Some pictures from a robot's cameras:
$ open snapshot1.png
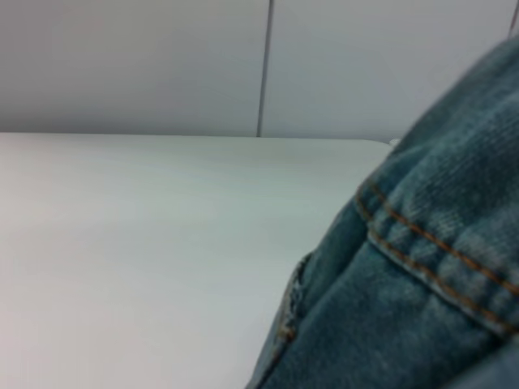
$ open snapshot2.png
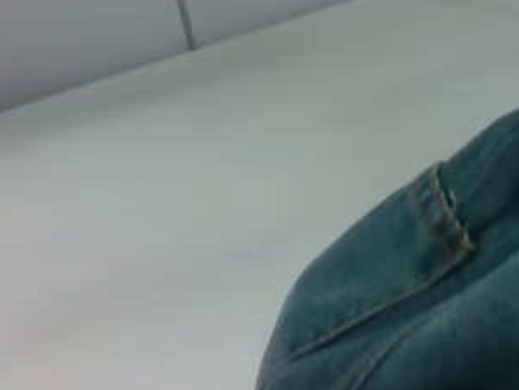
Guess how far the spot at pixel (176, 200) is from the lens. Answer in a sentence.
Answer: I'd say 599 mm.
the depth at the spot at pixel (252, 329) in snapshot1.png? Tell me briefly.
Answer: Looks like 308 mm.
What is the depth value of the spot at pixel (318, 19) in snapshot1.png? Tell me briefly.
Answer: Approximately 670 mm.
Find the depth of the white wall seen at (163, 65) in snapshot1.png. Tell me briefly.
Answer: Approximately 641 mm.
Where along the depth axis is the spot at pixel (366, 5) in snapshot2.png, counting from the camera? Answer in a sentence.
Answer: It's roughly 920 mm from the lens.
